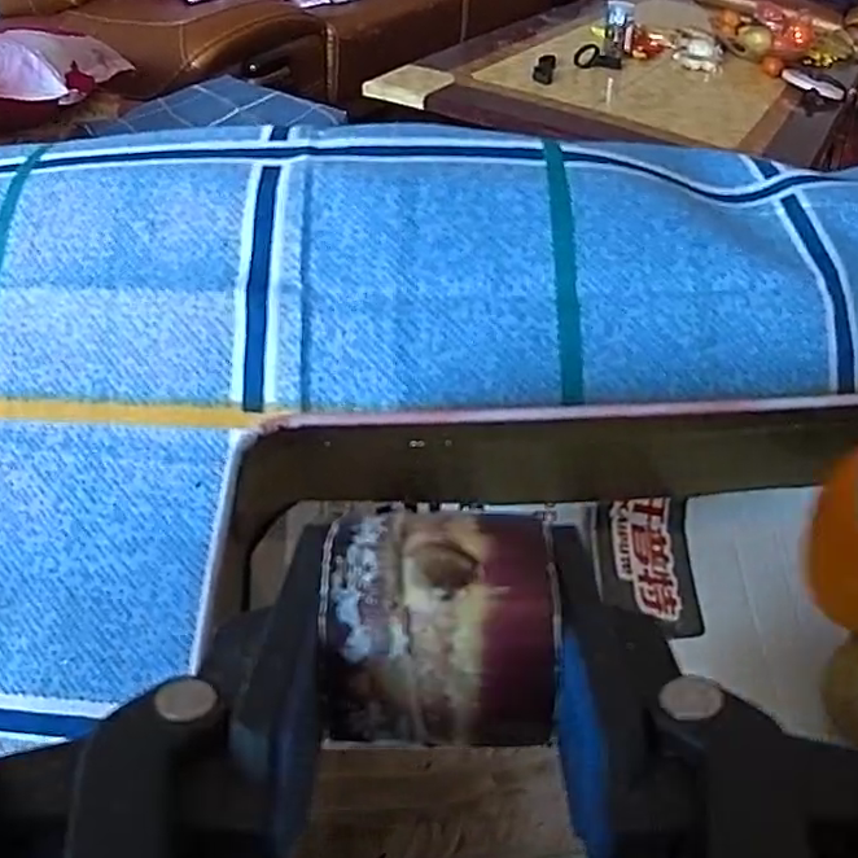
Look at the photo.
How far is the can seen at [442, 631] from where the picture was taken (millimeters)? 91 millimeters from the camera.
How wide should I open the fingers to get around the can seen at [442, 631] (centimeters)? Probably around 2.9 centimeters.
